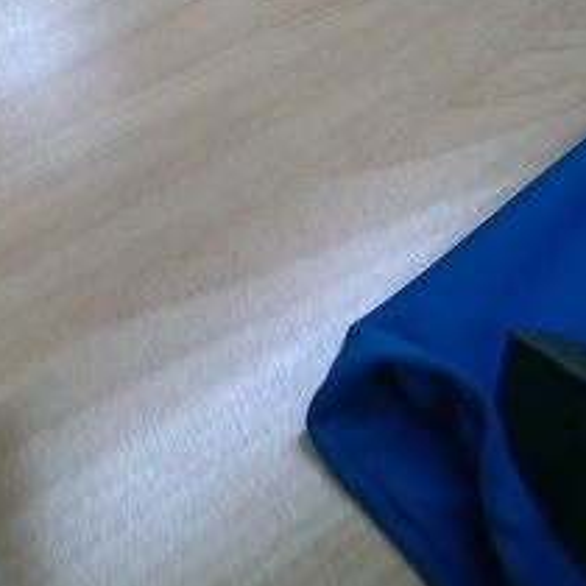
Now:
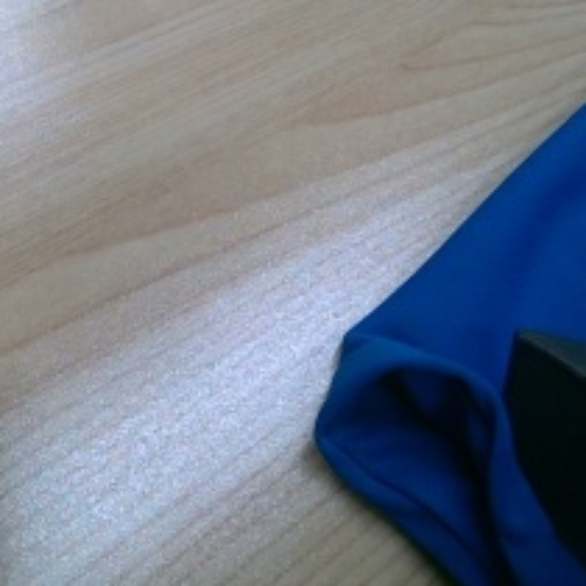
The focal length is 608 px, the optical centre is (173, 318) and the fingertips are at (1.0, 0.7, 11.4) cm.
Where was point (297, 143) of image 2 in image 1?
[336, 194]
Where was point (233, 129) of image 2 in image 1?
[269, 181]
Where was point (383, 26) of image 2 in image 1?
[429, 57]
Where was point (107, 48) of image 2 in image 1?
[139, 96]
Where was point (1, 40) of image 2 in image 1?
[31, 93]
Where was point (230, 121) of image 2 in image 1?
[266, 172]
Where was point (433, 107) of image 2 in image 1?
[484, 148]
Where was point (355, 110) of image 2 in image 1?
[399, 154]
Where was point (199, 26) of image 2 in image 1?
[233, 67]
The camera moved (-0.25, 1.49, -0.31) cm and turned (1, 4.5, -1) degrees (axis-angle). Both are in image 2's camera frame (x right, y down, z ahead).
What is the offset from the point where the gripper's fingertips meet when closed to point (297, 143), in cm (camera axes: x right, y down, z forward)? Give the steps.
In image 1: (336, 194)
Lens distortion: small
Corrected for the turn = (336, 194) rotated by (-1, -4.5, 1) degrees = (287, 210)
Shift in y = 210 - 143 = 67 px
Pixels from centre = 210 - 318 = -108 px
Depth = (focal length * move down - pixels from centre * move ahead) / shift = (608 * 1.49 - (-108) * (-0.31)) / 67 = (905.92 - 33.48) / 67 = 872.44 / 67 = 13.0 cm
Right of the camera = (x - centre x) * depth / focal length = (297 - 173) * 13.0 / 608 = 2.7 cm
Down from the camera = (y - centre y) * depth / focal length = (143 - 318) * 13.0 / 608 = -3.7 cm
From the fingertips = (right, down, depth) - fingertips = (2.7, -3.7, 13.0) - (1.0, 0.7, 11.4) = (1.7, -4.4, 1.6) cm
Between the fingers? no
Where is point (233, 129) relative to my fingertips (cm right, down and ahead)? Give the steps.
In image 1: (269, 181)
Lens distortion: small
Corrected for the turn = (269, 181) rotated by (-1, -4.5, 1) degrees = (223, 195)
Shift in y = 195 - 129 = 66 px
Pixels from centre = 195 - 318 = -123 px
Depth = (focal length * move down - pixels from centre * move ahead) / shift = (608 * 1.49 - (-123) * (-0.31)) / 66 = (905.92 - 38.13) / 66 = 867.79 / 66 = 13.1 cm
Right of the camera = (x - centre x) * depth / focal length = (233 - 173) * 13.1 / 608 = 1.3 cm
Down from the camera = (y - centre y) * depth / focal length = (129 - 318) * 13.1 / 608 = -4.1 cm
From the fingertips = (right, down, depth) - fingertips = (1.3, -4.1, 13.1) - (1.0, 0.7, 11.4) = (0.3, -4.8, 1.7) cm
Between the fingers? no
